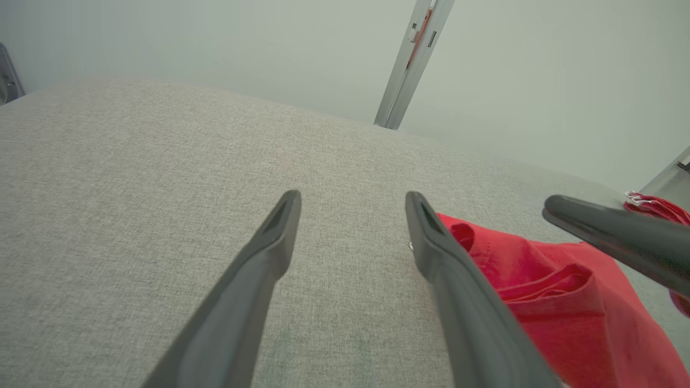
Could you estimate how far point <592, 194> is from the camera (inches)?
Roughly 18.1 inches
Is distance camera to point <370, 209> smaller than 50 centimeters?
Yes
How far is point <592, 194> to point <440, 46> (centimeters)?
Roughly 45.0 centimeters
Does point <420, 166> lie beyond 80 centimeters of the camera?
No
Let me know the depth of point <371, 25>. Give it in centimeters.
Roughly 59.8 centimeters
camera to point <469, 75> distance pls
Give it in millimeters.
Roughly 670 millimeters
